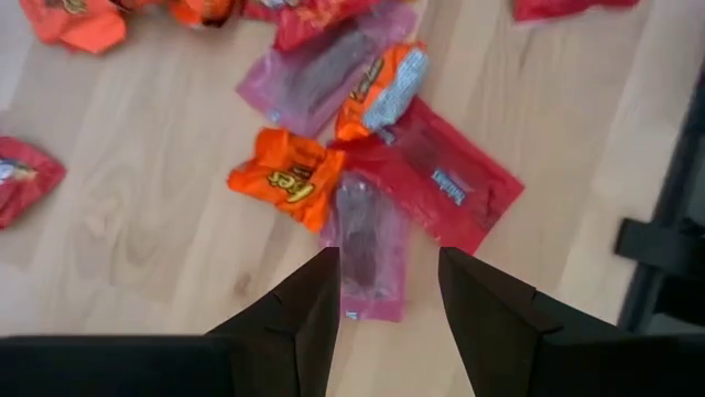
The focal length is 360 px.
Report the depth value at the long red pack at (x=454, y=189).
The camera is 22.5 centimetres from the long red pack at (x=454, y=189).

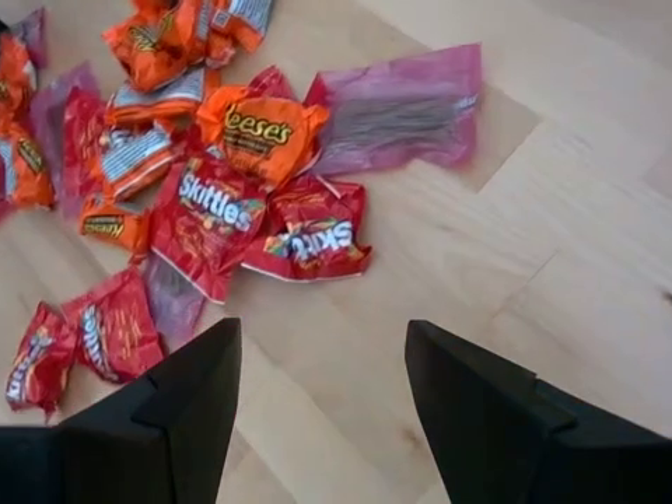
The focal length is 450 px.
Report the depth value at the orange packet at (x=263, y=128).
The camera is 24.7 centimetres from the orange packet at (x=263, y=128).

